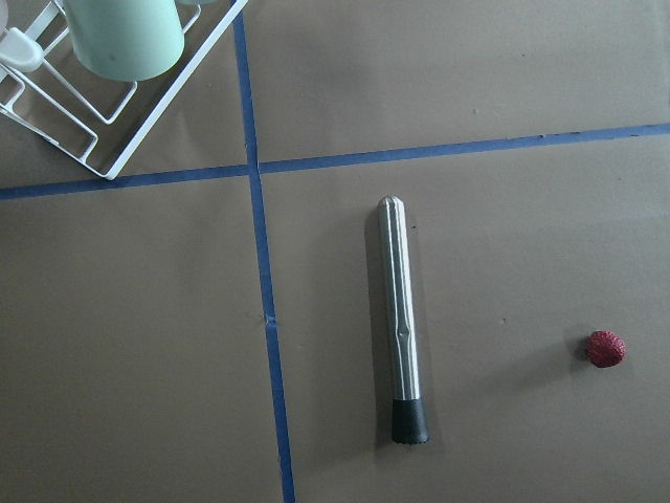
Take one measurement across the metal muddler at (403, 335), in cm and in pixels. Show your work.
Physical size ~ 20.7 cm
Opposite edges: (395, 196), (410, 443)
Size in the image = sqrt((410 - 395)**2 + (443 - 196)**2) = 247 px
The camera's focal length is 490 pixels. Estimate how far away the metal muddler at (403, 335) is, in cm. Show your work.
Distance = focal length * physical size / size in the image = 490 * 20.7 / 247 = 41.1 cm
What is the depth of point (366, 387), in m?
0.424
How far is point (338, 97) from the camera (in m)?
0.440
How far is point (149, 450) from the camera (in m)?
0.408
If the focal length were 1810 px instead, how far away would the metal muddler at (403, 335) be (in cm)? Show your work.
Distance = focal length * physical size / size in the image = 1810 * 20.7 / 247 = 151.7 cm
